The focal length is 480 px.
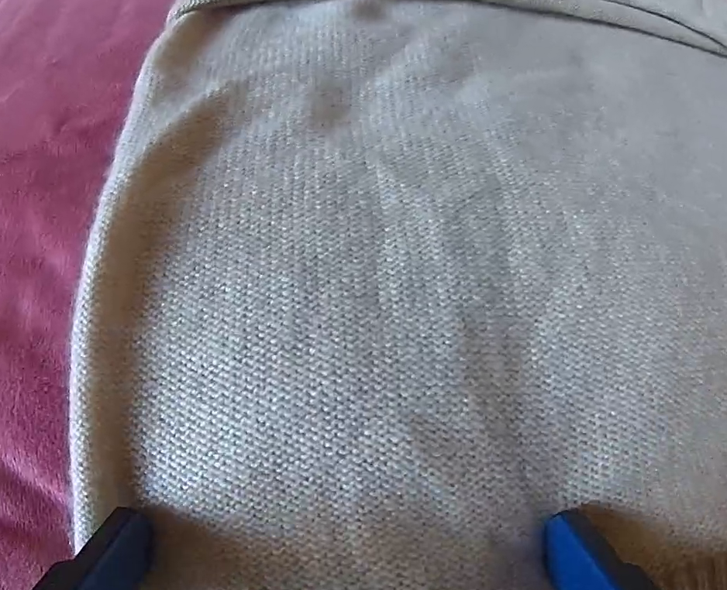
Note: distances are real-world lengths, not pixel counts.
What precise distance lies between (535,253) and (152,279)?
124 mm

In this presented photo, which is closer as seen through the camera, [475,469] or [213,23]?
[475,469]

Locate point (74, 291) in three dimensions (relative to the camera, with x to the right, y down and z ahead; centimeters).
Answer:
(-9.9, -0.5, 14.5)

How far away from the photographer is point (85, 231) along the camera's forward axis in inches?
6.23

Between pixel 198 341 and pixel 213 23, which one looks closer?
pixel 198 341

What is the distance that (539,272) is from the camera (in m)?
0.147

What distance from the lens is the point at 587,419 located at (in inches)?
4.98

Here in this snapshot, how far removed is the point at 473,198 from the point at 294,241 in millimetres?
61

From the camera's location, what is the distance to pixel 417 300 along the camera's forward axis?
5.56 inches

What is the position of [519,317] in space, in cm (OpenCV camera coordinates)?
(4.7, 0.6, 14.1)

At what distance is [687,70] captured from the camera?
0.211 m

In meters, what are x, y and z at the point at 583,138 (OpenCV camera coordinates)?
(0.089, -0.067, 0.175)

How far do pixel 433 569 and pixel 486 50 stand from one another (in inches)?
8.34

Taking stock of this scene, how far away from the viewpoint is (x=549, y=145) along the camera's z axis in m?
0.171

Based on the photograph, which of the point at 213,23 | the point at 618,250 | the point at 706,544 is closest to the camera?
the point at 706,544

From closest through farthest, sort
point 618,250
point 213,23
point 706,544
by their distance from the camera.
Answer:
1. point 706,544
2. point 618,250
3. point 213,23

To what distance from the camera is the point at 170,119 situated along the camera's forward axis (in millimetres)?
178

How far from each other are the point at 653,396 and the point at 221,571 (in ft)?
0.447

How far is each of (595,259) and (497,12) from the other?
0.160 m

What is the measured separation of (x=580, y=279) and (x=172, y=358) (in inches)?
5.08

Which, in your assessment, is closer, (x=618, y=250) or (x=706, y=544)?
(x=706, y=544)

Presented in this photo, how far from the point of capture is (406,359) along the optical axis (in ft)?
0.432

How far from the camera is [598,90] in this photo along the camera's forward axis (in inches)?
7.60
